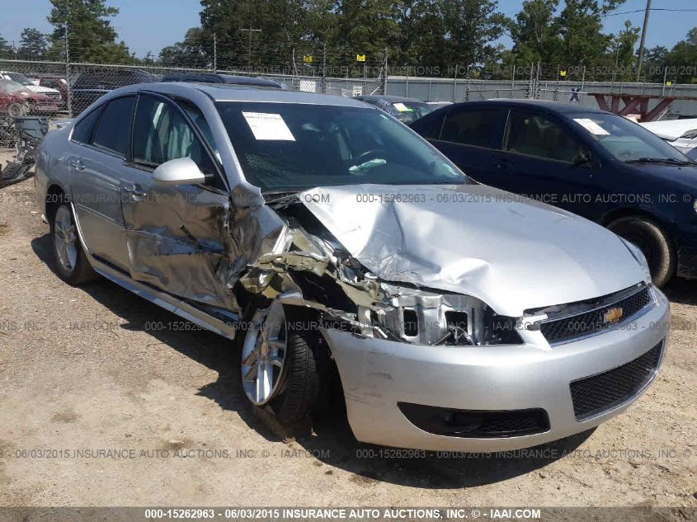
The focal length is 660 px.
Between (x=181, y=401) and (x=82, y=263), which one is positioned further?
(x=82, y=263)

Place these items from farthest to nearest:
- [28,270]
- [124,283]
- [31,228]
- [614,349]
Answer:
1. [31,228]
2. [28,270]
3. [124,283]
4. [614,349]

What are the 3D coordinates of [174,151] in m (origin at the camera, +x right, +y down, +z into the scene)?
(-1.09, -0.69, 4.14)

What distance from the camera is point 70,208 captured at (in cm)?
521

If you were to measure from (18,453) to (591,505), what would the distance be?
2.61 meters

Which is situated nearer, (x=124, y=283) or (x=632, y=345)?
(x=632, y=345)

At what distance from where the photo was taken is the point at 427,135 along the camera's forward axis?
7688mm

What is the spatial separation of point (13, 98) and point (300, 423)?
15098 millimetres

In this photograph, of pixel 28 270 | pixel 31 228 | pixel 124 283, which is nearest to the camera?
pixel 124 283

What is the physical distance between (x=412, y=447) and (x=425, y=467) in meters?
0.35

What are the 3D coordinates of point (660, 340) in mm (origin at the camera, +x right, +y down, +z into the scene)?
(1519, 386, 3223)

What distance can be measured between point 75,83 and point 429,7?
2122 inches

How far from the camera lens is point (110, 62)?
126 feet

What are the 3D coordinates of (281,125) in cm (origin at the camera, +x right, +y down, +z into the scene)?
(-40, -80, 392)

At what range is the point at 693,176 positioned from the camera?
19.2ft

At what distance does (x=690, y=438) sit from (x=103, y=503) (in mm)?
2881

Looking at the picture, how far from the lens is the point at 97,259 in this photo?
16.2 feet

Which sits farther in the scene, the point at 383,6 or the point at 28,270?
the point at 383,6

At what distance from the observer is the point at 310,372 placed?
3.01 metres

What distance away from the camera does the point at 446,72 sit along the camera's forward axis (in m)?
62.2

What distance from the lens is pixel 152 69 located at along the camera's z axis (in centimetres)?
1728

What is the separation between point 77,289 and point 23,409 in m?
2.05

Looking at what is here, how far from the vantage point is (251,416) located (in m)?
3.47
